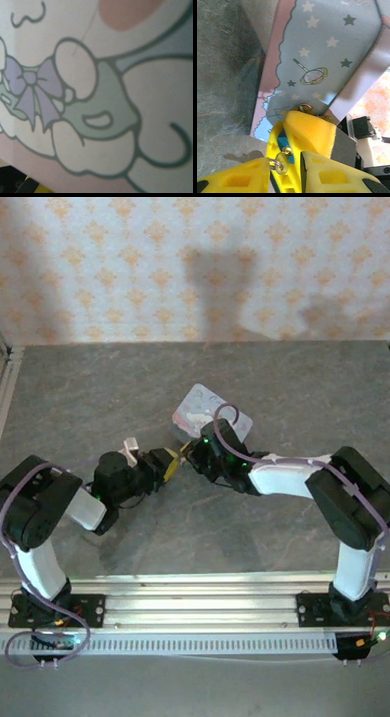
Query: What would it take, sideways and vertically, for the arm to point at the key @ (279, 162)?
A. 4mm left / 20mm up B. 4mm left / 20mm down
Result: B
Query: Say which of the padlock @ (285, 148) and the pastel tin @ (327, 50) is closer to the gripper's fingertips.
A. the padlock B. the pastel tin
Result: A
Query: Tool tip moves 7.5mm along its heading. Still short of the key @ (279, 162) afterwards?
A. No B. Yes
Result: B
